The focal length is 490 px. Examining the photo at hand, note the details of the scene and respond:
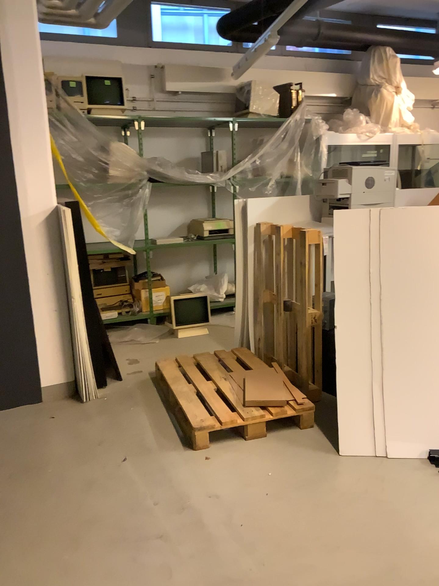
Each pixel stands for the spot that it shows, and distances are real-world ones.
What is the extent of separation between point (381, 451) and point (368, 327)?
69cm

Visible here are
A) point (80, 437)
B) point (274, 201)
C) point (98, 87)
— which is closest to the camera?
point (80, 437)

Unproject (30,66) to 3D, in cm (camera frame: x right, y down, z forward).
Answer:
(-121, -142, 313)

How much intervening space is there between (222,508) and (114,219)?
3.35m

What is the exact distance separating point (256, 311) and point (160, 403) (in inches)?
46.8

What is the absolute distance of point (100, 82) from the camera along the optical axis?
478cm

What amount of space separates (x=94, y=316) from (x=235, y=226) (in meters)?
1.35

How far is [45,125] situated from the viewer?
127 inches

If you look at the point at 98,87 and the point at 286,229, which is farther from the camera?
the point at 98,87

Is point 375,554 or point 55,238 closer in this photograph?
point 375,554

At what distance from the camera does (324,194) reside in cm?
386

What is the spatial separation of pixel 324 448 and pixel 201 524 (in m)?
0.91

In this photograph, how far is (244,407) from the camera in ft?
10.0

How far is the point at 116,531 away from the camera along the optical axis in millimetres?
2205

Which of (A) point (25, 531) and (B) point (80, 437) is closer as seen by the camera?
(A) point (25, 531)

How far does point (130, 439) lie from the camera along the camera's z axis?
9.79ft

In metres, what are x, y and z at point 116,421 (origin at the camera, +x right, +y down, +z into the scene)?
(-0.67, 0.89, 3.22)

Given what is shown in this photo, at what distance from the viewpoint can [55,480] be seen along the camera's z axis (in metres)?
2.60

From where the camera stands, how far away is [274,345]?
394 cm

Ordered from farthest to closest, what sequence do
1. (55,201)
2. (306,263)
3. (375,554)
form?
(306,263), (55,201), (375,554)

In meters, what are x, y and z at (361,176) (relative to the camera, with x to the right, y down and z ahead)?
(1.10, -0.85, 3.76)

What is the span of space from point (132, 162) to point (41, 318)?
213cm

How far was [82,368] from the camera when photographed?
11.5 feet
